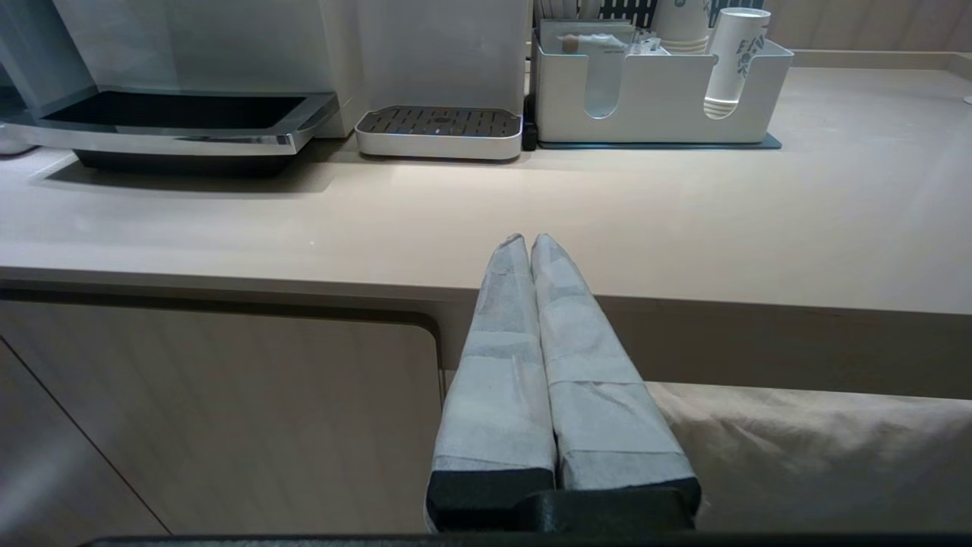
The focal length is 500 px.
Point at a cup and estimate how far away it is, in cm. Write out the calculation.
Pixel: (737, 42)
Edges: (709, 49), (751, 57)
Size in the image = √((751 - 709)² + (57 - 49)²) = 43 px
Real size ≈ 4.5 cm
Distance from the camera = focal length · real size / size in the image = 500 · 4.5 / 43 = 52.3 cm
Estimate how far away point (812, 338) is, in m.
0.37
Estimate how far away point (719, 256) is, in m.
0.40
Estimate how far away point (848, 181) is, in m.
0.51
